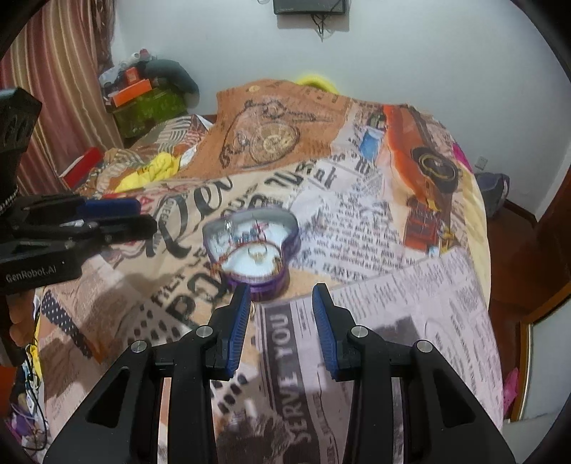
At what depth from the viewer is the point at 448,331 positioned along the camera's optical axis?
0.495ft

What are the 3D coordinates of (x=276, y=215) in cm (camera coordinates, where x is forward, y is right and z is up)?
(24.7, -0.2, 2.3)

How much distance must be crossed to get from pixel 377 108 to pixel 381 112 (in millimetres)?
33

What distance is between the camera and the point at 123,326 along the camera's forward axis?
0.167 metres

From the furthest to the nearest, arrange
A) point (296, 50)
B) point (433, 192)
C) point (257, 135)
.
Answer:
point (296, 50) → point (257, 135) → point (433, 192)

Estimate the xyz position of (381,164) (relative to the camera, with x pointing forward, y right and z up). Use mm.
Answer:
(440, 232, 160)

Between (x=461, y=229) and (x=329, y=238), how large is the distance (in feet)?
1.157

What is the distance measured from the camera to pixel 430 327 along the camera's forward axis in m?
0.159

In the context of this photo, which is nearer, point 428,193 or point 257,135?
point 428,193

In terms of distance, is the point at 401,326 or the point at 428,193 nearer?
the point at 401,326

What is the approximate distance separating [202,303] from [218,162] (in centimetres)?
42.4

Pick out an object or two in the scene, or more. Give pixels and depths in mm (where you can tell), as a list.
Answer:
- small gold ring [252,309]
- dark screen [308,7]
- printed bedspread [357,221]: 254 mm
- purple heart-shaped tin [251,246]: 223 mm

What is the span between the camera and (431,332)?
155 millimetres

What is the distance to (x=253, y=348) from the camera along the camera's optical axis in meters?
0.168

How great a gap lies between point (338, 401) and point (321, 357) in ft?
0.136

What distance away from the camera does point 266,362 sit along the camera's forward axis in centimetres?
15.8

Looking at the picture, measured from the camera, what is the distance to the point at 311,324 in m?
0.182

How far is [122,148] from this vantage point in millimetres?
1384
